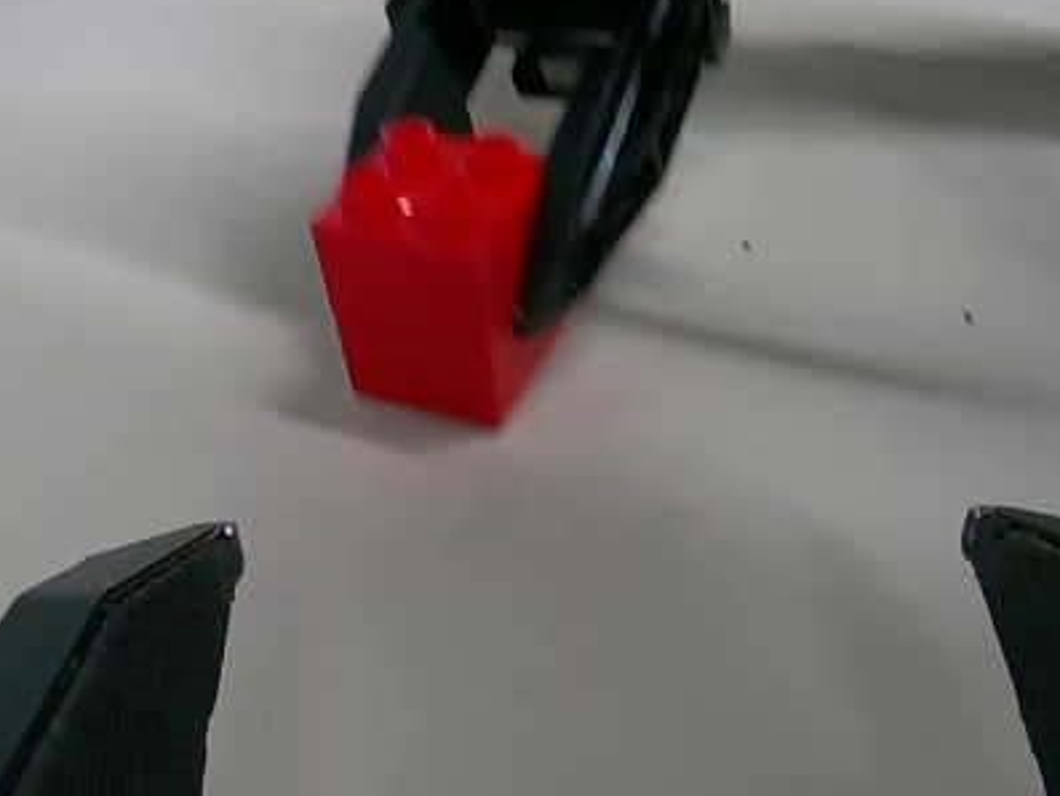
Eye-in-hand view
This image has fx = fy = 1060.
Need to know how long the red cube is before moving on.
Answer: around 52 millimeters
Hey, how wide's the red cube?
Answer: around 34 millimeters
